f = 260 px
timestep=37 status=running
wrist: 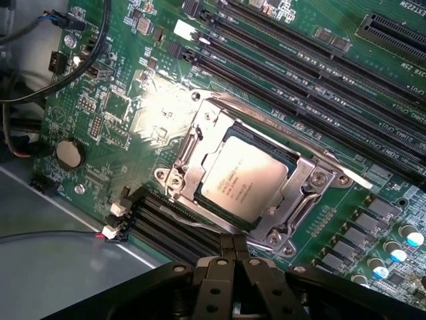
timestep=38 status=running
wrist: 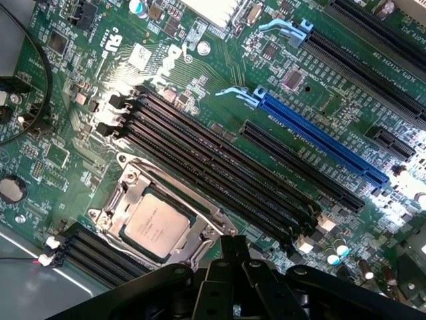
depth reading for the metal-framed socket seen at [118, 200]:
19.1cm
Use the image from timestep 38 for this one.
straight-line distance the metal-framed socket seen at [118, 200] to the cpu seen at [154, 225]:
3.2cm
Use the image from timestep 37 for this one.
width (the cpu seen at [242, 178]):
3.9cm
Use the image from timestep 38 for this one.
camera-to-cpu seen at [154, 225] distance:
18.8cm
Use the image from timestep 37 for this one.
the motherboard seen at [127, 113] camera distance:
16.5cm
